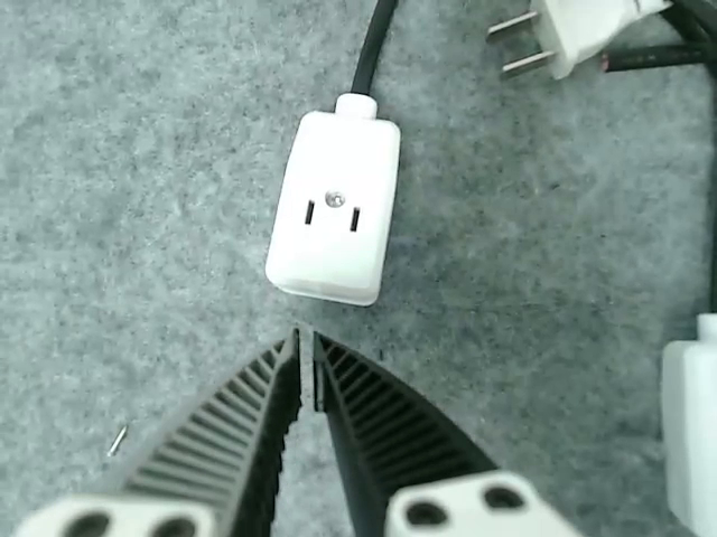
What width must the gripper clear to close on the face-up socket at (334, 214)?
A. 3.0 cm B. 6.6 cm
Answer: A
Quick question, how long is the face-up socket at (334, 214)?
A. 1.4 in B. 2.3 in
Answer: B
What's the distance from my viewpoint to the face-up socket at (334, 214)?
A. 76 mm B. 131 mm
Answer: B
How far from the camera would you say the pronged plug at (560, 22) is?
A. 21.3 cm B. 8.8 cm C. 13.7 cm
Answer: C
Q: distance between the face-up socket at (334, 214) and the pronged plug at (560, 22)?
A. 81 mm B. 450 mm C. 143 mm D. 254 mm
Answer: A
